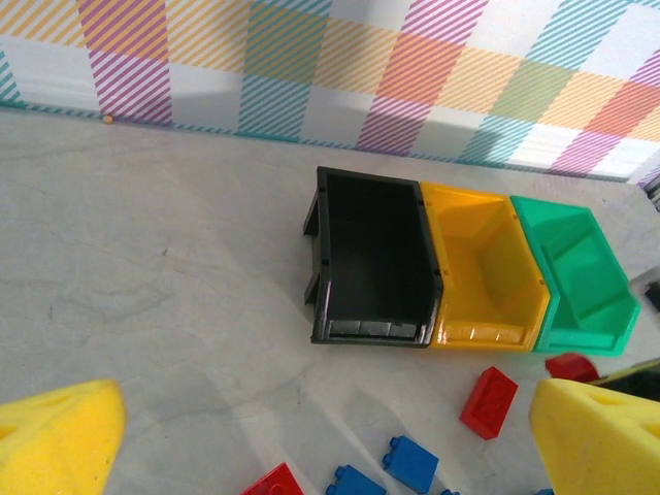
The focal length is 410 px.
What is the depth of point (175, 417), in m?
0.340
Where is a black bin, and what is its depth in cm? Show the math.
Location: (371, 259)
Opposite edges: (369, 344), (376, 176)
Span in pixels = sqrt((376 - 369)^2 + (344 - 176)^2) = 168 px
Real span: about 18.3 cm
Distance from the camera = focal length * real span / span in pixels = 410 * 18.3 / 168 = 44.7 cm
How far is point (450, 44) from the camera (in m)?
0.496
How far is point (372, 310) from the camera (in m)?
0.441
